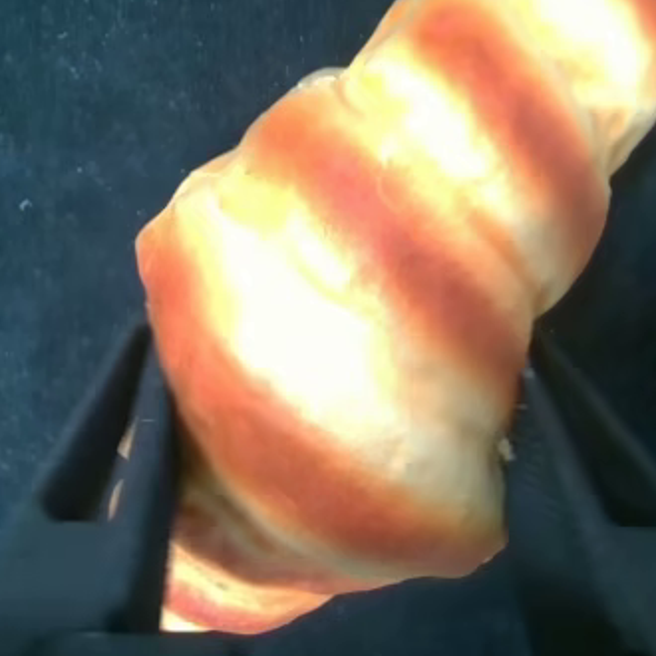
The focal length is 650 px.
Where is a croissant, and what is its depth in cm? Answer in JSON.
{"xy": [406, 285], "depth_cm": 9.7}
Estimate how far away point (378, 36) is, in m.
0.105
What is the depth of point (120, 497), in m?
0.091
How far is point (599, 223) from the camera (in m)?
0.110
